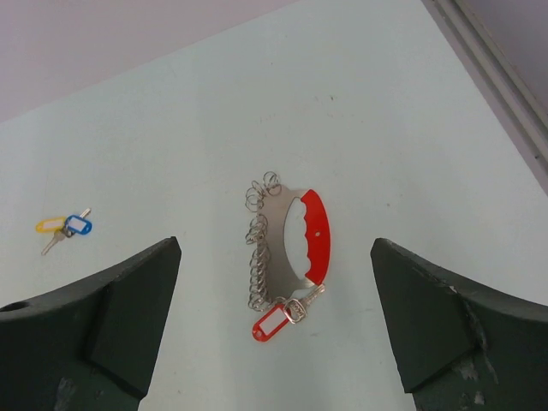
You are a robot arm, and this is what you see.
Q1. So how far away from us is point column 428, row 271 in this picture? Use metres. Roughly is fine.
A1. 0.10 m

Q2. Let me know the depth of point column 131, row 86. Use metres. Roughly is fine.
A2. 0.60 m

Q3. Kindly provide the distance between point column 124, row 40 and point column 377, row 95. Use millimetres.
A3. 445 mm

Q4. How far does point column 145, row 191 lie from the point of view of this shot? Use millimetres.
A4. 497 mm

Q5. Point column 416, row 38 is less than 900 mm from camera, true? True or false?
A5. true

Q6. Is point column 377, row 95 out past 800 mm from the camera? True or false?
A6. false

